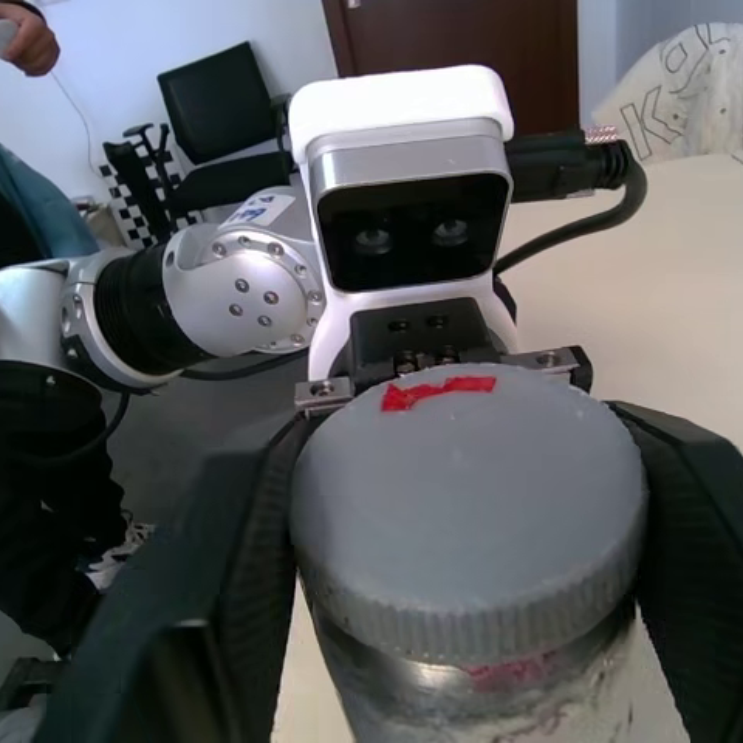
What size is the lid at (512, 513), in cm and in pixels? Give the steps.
Actual size ≈ 4.5 cm
Endpoints: (293, 513), (643, 513)
Apparent size = 643 - 293 = 350 px
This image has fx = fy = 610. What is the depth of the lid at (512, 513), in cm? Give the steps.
Depth = focal length * actual size / apparent size = 610 * 4.5 / 350 = 7.8 cm
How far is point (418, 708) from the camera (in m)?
0.07
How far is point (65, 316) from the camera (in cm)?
25.6
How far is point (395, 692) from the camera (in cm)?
7.5
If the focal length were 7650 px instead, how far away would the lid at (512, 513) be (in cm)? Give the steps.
Depth = focal length * actual size / apparent size = 7650 * 4.5 / 350 = 98.4 cm
